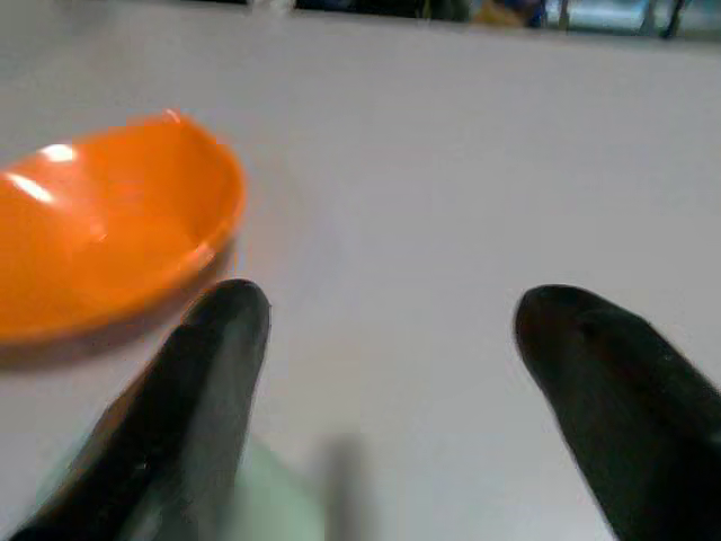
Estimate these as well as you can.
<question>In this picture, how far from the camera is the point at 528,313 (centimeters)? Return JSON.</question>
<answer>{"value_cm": 9.9}</answer>
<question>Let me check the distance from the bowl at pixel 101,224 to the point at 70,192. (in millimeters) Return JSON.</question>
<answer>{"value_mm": 30}</answer>
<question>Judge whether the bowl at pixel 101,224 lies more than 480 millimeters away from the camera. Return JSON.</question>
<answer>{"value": false}</answer>
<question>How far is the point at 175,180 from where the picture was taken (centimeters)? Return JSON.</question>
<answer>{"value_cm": 32.6}</answer>
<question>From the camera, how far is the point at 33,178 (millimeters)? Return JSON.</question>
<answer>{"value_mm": 314}</answer>
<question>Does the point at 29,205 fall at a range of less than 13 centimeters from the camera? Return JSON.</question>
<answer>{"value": false}</answer>
